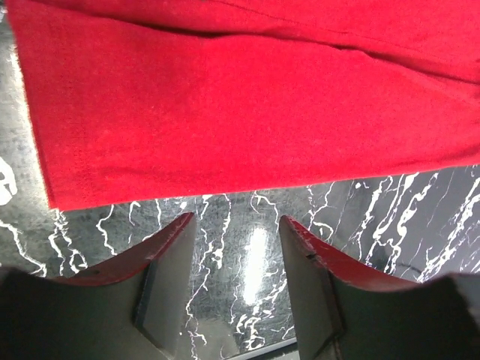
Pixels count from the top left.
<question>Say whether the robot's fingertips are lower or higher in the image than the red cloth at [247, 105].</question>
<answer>Lower.</answer>
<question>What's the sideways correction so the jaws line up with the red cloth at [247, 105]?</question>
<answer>0.6 cm right.</answer>
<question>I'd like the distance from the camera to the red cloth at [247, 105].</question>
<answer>22.3 cm.</answer>
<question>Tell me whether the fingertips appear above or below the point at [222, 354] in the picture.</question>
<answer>Above.</answer>
